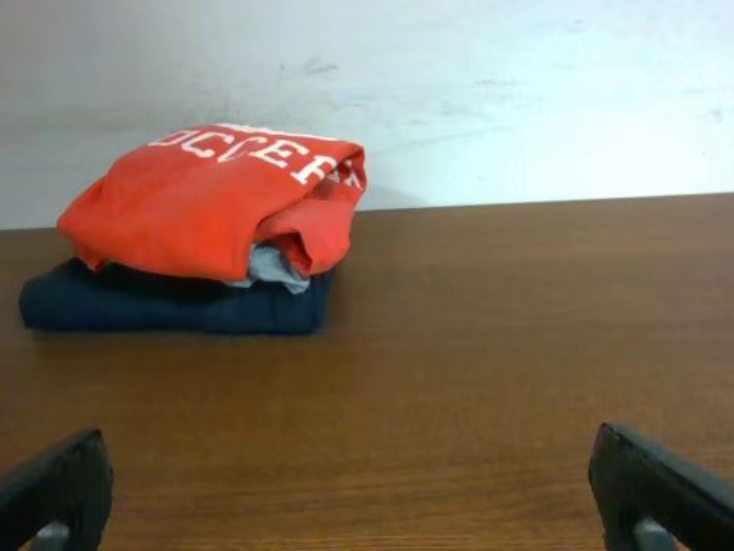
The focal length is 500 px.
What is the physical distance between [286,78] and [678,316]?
45.0cm

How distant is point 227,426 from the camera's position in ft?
1.072

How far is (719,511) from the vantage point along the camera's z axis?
6.4 cm

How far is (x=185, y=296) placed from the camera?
40.7 cm

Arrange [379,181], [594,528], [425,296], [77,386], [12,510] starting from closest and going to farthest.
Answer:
[12,510]
[594,528]
[77,386]
[425,296]
[379,181]

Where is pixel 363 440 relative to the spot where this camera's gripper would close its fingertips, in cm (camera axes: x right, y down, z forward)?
(0.1, 7.0, 21.8)

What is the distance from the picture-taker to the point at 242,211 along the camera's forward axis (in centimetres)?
35.4

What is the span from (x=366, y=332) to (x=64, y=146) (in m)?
0.451

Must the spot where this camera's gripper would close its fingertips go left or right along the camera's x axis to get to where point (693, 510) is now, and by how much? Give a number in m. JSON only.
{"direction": "right", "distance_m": 0.048}

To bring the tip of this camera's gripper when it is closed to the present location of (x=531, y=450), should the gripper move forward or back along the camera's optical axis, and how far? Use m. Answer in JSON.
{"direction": "forward", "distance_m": 0.205}

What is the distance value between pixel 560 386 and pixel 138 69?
20.99 inches

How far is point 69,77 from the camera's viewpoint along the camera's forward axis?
54.7 centimetres

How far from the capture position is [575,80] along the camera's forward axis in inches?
21.95

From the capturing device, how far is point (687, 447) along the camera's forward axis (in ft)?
0.977

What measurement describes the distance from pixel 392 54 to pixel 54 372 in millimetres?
448

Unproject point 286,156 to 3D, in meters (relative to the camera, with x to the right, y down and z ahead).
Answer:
(-0.070, -0.102, 0.427)

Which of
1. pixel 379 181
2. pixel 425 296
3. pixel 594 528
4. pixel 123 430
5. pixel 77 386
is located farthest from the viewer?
pixel 379 181

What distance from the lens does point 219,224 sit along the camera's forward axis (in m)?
0.349

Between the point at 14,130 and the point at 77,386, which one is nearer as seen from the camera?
the point at 77,386

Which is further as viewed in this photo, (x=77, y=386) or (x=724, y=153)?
(x=724, y=153)

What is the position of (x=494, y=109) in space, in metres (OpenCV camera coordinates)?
(0.146, -0.190, 0.573)

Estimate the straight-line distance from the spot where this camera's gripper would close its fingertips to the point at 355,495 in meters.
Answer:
0.204

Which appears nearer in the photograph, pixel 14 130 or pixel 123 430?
pixel 123 430

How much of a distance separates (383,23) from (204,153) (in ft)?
0.804

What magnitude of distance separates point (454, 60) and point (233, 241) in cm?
34.8

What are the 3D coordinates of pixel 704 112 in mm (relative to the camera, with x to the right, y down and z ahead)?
(389, -188, 577)

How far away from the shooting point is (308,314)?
0.397 m
